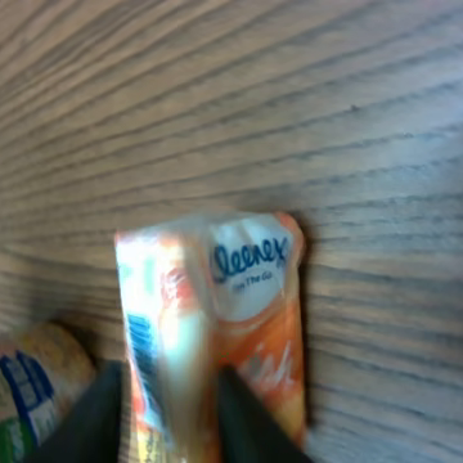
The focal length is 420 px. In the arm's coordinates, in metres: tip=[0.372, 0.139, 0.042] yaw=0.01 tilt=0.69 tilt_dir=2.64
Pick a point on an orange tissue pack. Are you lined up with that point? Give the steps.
Orange tissue pack: at (255, 309)
Going straight down, the gripper lands at: (173, 383)
Error right in the picture: about 0.011 m
Error up in the picture: about 0.014 m
Picture right, in the arm's axes = (cos(yaw), sin(yaw)) = (cos(0.01), sin(0.01)) = (1.000, 0.010)
Picture up, in the arm's axes = (-sin(yaw), cos(yaw)) = (-0.010, 1.000)
Move = error right * picture right + error up * picture up = 0.011 * (1.000, 0.010) + 0.014 * (-0.010, 1.000) = (0.011, 0.014) m
New position = tip + move = (0.372, 0.139) + (0.011, 0.014) = (0.383, 0.153) m
Distance to move = sqrt(0.011^2 + 0.014^2) = 0.018 m
Lined up (within 0.02 m)? 0.018 < 0.02, so yes
